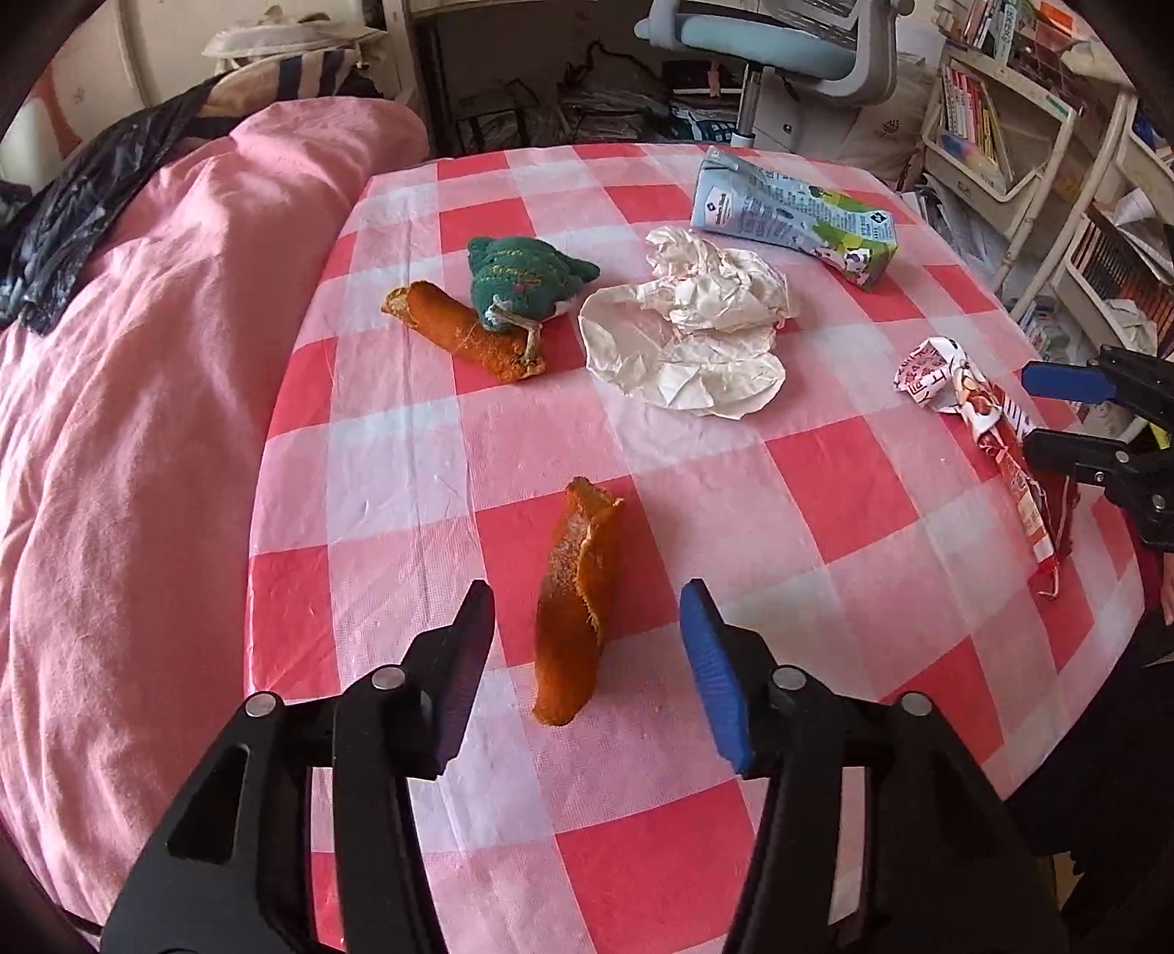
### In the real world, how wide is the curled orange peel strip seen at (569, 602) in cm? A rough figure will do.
2 cm

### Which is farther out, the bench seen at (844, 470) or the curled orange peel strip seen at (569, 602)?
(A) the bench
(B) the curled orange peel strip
A

